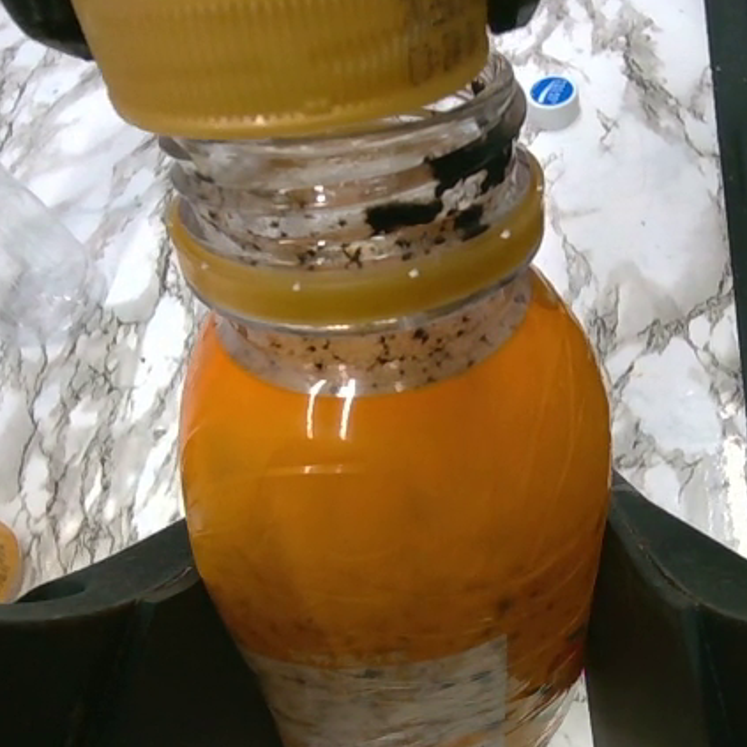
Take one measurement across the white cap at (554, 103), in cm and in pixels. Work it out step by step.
Physical size ≈ 3.1 cm
Edge pixels: (554, 76), (554, 129)
Size in pixels = 129 − 76 = 53 px
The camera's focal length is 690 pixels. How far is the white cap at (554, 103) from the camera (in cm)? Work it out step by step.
Depth = focal length × physical size / size in pixels = 690 × 3.1 / 53 = 40.4 cm
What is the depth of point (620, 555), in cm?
9.1
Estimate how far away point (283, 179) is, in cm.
6.0
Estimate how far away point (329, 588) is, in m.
0.075
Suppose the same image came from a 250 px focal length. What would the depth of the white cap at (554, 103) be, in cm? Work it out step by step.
Depth = focal length × physical size / size in pixels = 250 × 3.1 / 53 = 14.6 cm
